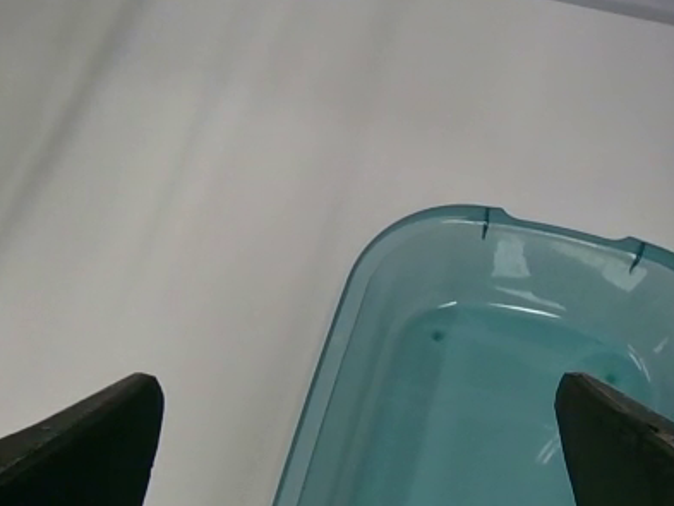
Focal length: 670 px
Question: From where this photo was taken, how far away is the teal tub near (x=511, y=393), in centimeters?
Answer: 46.3 centimeters

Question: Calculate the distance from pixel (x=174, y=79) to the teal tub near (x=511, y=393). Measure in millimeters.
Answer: 400 millimeters

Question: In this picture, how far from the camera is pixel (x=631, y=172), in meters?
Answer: 0.543 meters

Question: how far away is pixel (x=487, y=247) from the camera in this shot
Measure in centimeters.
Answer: 44.9 centimeters

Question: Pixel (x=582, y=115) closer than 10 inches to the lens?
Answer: no

